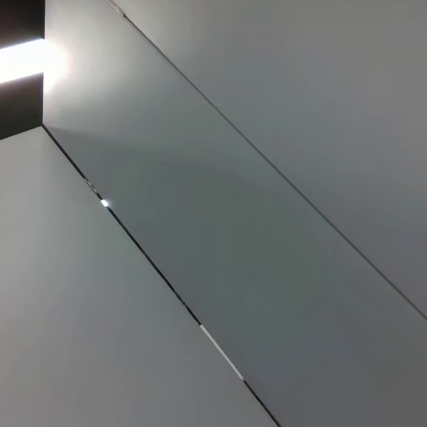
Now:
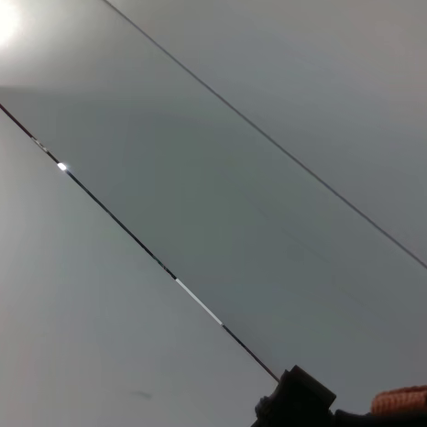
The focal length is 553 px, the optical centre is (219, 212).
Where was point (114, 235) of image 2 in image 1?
[147, 276]
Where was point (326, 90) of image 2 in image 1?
[370, 167]
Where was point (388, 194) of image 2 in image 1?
[420, 270]
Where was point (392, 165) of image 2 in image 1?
[426, 243]
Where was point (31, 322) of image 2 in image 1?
[60, 352]
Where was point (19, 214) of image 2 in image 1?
[62, 247]
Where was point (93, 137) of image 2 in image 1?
[142, 183]
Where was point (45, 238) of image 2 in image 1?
[82, 272]
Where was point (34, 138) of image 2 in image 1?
[86, 179]
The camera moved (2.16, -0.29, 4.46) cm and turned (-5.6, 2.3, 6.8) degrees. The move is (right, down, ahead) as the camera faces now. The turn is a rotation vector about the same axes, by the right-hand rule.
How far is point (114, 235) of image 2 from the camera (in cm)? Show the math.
Match in image 1: (147, 276)
Lens distortion: small
With the camera's turn undone = (147, 276) rotated by (5.6, -2.3, -6.8) degrees = (130, 231)
Shift in x = 130 - 114 = 16 px
Pixels from centre = 130 - 219 = -89 px
Depth = (focal length · move right - pixels from centre · move ahead) / shift = (553 · 2.16 - (-89) · 4.46) / 16 = (1194.48 - (-396.94)) / 16 = 1591.42 / 16 = 99.5 cm
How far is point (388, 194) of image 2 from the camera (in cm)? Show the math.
Match in image 1: (420, 270)
Lens distortion: small
With the camera's turn undone = (420, 270) rotated by (5.6, -2.3, -6.8) degrees = (397, 193)
Shift in x = 397 - 388 = 9 px, too small to triangulate
Depth ≈ 55.1 cm
